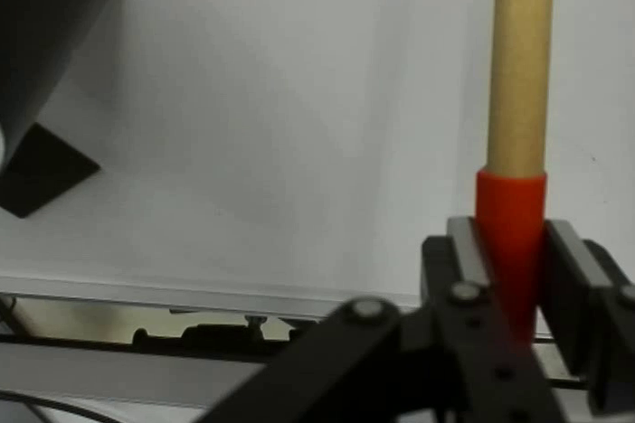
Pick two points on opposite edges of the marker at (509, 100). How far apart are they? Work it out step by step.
Real size ≈ 1.3 cm
Edge pixels: (489, 99), (546, 102)
Size in pixels = √((546 − 489)² + (102 − 99)²) = 57 px
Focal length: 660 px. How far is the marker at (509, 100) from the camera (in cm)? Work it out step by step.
Distance = focal length × real size / size in pixels = 660 × 1.3 / 57 = 15.1 cm
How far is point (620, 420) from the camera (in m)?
0.10
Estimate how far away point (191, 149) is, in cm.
33.2
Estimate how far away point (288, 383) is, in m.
0.10
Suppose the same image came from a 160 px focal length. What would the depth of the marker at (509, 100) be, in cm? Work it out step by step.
Distance = focal length × real size / size in pixels = 160 × 1.3 / 57 = 3.6 cm
